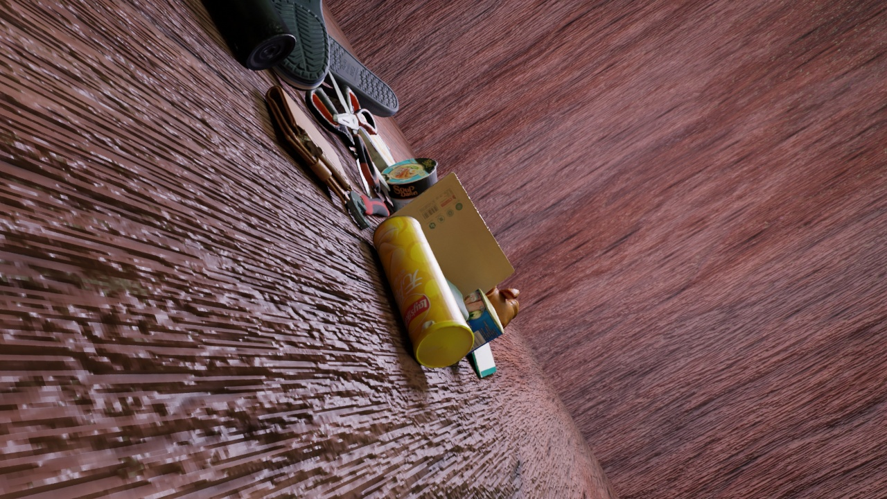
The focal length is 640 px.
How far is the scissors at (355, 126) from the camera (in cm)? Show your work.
Edge pixels: (328, 74), (380, 177)
Physical size across the view: about 18.7 cm
Size in pixels = sqrt((380 - 328)^2 + (177 - 74)^2) = 115 px
Distance from the camera = focal length * physical size / size in pixels = 640 * 18.7 / 115 = 104.1 cm
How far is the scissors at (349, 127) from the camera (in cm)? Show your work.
Edge pixels: (314, 88), (387, 198)
Physical size across the view: about 22.4 cm
Size in pixels = sqrt((387 - 314)^2 + (198 - 88)^2) = 132 px
Distance from the camera = focal length * physical size / size in pixels = 640 * 22.4 / 132 = 108.6 cm
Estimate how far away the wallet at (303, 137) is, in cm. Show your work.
Edge pixels: (266, 93), (350, 191)
Physical size across the view: about 15.9 cm
Size in pixels = sqrt((350 - 266)^2 + (191 - 93)^2) = 129 px
Distance from the camera = focal length * physical size / size in pixels = 640 * 15.9 / 129 = 78.9 cm
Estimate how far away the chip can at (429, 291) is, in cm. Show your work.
Edge pixels: (386, 218), (454, 363)
Physical size across the view: about 20.0 cm
Size in pixels = sqrt((454 - 386)^2 + (363 - 218)^2) = 160 px
Distance from the camera = focal length * physical size / size in pixels = 640 * 20.0 / 160 = 80.0 cm
